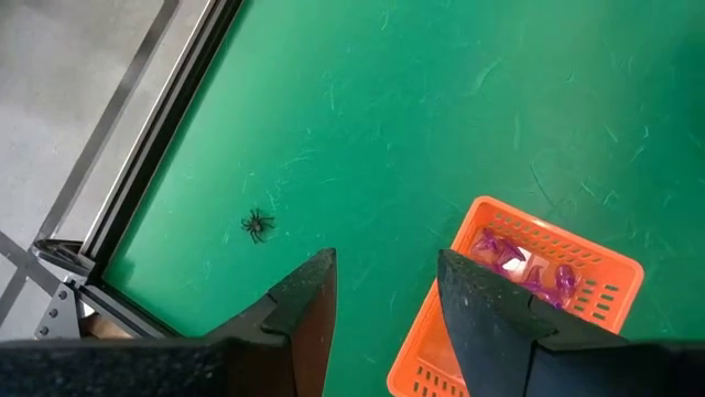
Looking at this wrist camera image, in which direction, left or right, would the orange tray at (424,374) have to be shifted to sit in line with the gripper? Answer: left
To bring the black plastic spider at (258,224) to the orange tray at (424,374), should the robot move it toward the left or the right side of the image? Answer: right
Ignoring horizontal offset, is the orange tray at (424,374) down or up from the black plastic spider at (258,224) in the frame? Answer: down
